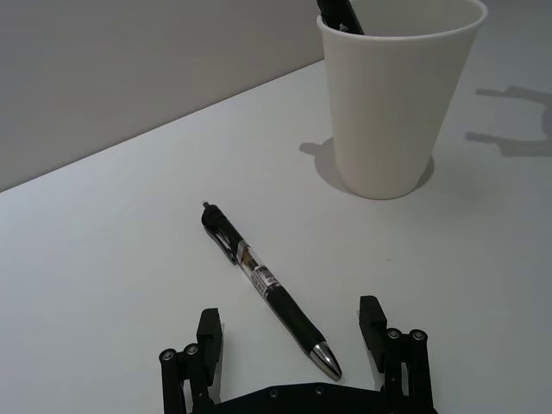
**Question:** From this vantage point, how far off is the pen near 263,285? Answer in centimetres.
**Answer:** 19.7 centimetres.

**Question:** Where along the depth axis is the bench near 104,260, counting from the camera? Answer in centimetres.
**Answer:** 23.3 centimetres.

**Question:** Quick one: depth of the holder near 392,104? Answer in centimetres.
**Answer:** 18.6 centimetres.

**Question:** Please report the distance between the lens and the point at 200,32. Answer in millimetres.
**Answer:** 331 millimetres.

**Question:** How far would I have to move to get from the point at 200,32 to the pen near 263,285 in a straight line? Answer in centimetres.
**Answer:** 26.2 centimetres.

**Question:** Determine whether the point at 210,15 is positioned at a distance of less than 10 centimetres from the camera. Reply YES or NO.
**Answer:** NO.

